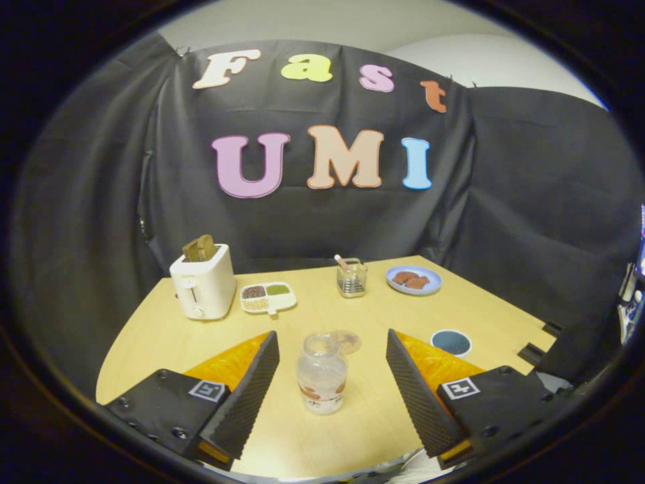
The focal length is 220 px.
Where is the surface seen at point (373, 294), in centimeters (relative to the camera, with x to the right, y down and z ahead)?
(15.1, 18.1, 63.0)

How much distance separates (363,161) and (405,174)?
229 mm

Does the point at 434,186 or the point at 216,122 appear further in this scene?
the point at 434,186

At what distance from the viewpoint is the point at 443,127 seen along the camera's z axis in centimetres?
92.2

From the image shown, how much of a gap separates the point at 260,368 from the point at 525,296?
1250mm

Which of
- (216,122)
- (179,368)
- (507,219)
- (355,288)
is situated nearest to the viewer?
(179,368)

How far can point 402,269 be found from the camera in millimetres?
759

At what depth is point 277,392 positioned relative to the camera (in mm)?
290

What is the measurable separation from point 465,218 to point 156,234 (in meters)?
1.553

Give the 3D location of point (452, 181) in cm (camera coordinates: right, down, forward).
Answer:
(69.9, -38.7, 101.0)

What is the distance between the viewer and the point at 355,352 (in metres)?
0.396

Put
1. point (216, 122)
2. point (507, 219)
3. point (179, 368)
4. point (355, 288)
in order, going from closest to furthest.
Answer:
point (179, 368) → point (355, 288) → point (216, 122) → point (507, 219)

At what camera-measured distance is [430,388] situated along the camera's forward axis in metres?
0.066

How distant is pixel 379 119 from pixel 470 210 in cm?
74.2

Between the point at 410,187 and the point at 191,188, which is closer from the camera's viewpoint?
the point at 191,188

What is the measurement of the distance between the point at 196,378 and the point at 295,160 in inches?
34.63

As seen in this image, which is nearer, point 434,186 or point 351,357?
point 351,357

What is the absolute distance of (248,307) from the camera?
547 millimetres

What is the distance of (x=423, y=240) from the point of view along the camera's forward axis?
3.484ft

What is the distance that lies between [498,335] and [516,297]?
70.2 cm

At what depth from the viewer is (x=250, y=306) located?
55.0 centimetres

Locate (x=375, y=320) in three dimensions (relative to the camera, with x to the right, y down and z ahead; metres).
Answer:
(0.130, 0.225, 0.508)

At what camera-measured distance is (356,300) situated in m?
0.606
